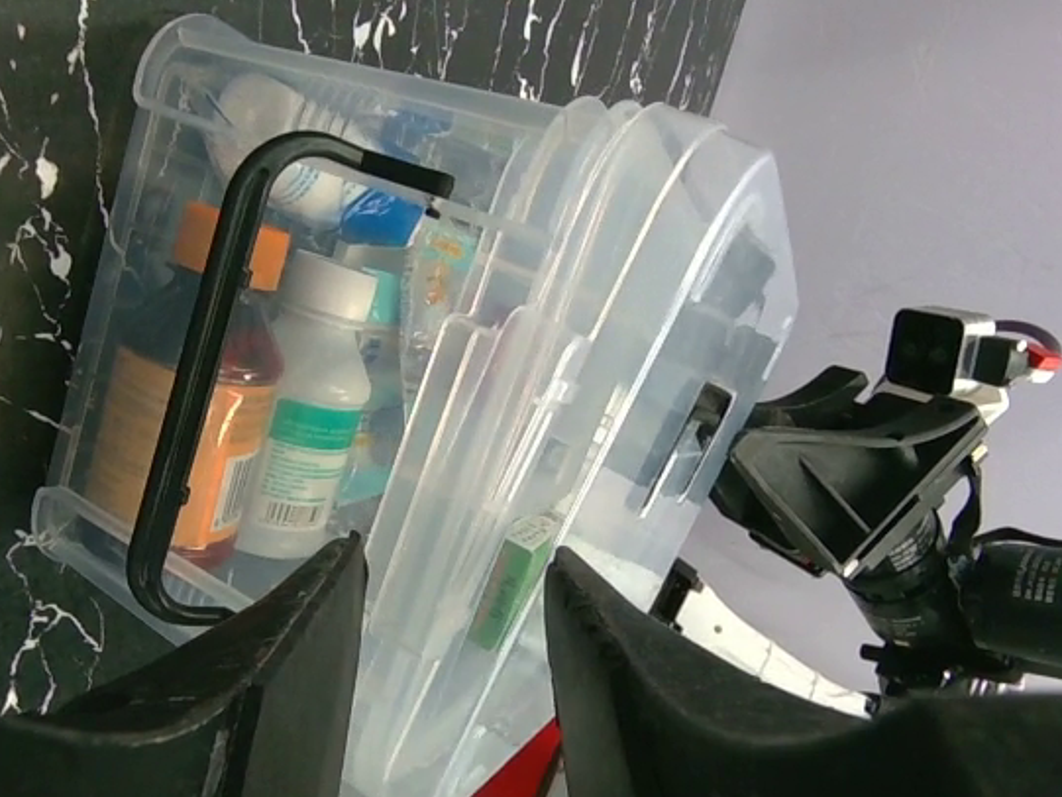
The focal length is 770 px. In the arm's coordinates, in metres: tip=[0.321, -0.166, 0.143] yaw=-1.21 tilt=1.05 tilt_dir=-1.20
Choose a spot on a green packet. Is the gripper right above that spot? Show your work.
Green packet: at (523, 556)
Going straight down, the gripper lands at: (449, 550)
Offset right in the image ≈ 0.007 m
Offset up in the image ≈ -0.003 m
Image right, in the arm's axes = (cos(yaw), sin(yaw)) = (cos(-1.21), sin(-1.21)) = (0.353, -0.936)
Image up, in the arm's axes = (-sin(yaw), cos(yaw)) = (0.936, 0.353)
Move = offset right · image right + offset up · image up = 0.007 · (0.353, -0.936) + (-0.003) · (0.936, 0.353) = (0.000, -0.008) m
Target = tip + move = (0.321, -0.166) + (0.000, -0.008) = (0.321, -0.174) m
Distance to move = √(0.000² + (-0.008)²) = 0.008 m
Lined up (within 0.02 m)? 0.008 < 0.02, so yes
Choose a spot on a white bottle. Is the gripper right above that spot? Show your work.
White bottle: at (326, 299)
Going straight down, the gripper lands at: (449, 550)
Offset right in the image ≈ 0.039 m (as if seen from straight overhead; perspective puts the point's pixel left of the landing spot)
Offset up in the image ≈ 0.011 m
Image right, in the arm's axes = (cos(yaw), sin(yaw)) = (cos(-1.21), sin(-1.21)) = (0.353, -0.936)
Image up, in the arm's axes = (-sin(yaw), cos(yaw)) = (0.936, 0.353)
Move = offset right · image right + offset up · image up = 0.039 · (0.353, -0.936) + 0.011 · (0.936, 0.353) = (0.024, -0.033) m
Target = tip + move = (0.321, -0.166) + (0.024, -0.033) = (0.345, -0.199) m
Distance to move = √(0.024² + (-0.033)²) = 0.041 m
Lined up (within 0.02 m)? 0.041 ≥ 0.02, so no
